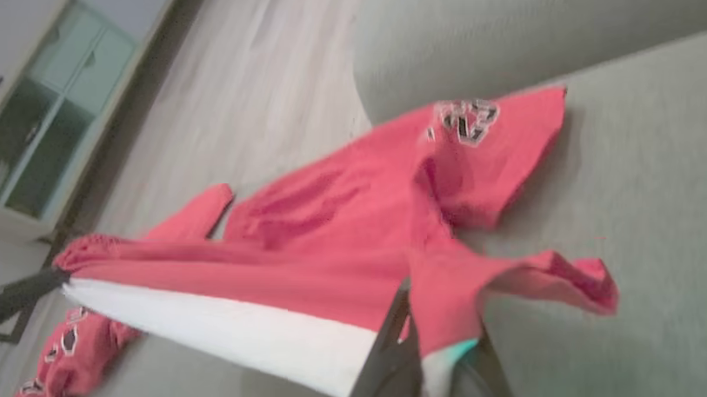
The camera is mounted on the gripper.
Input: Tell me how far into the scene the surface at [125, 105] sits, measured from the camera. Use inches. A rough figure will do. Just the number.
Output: 107
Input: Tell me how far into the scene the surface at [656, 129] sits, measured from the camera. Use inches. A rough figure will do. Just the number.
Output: 9
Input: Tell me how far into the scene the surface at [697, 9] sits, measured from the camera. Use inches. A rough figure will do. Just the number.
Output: 13
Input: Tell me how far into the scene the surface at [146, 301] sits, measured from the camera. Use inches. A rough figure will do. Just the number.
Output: 9
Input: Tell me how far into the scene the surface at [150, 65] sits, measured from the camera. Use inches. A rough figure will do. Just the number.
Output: 109
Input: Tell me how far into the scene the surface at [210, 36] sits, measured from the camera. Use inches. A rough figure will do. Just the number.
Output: 91
